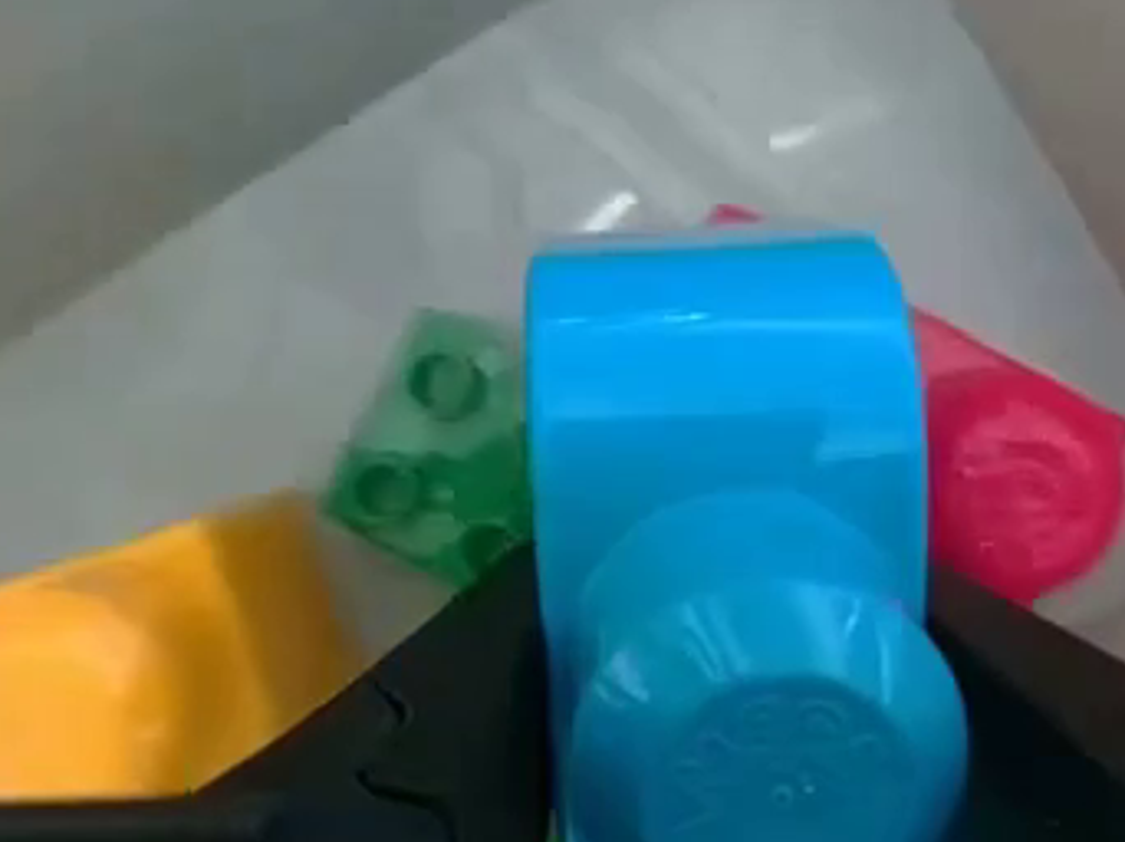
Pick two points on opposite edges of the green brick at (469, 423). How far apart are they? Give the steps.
True span: about 3.3 cm
Edge pixels: (399, 558), (512, 343)
Span in the image = sqrt((512 - 399)^2 + (558 - 343)^2) = 243 px
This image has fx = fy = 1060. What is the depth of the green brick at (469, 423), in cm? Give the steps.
Distance = focal length * true span / span in the image = 1060 * 3.3 / 243 = 14.4 cm
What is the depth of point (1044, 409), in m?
0.125
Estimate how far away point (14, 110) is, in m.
0.112
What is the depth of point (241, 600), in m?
0.125
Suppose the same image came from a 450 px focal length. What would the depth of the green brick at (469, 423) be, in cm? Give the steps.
Distance = focal length * true span / span in the image = 450 * 3.3 / 243 = 6.1 cm
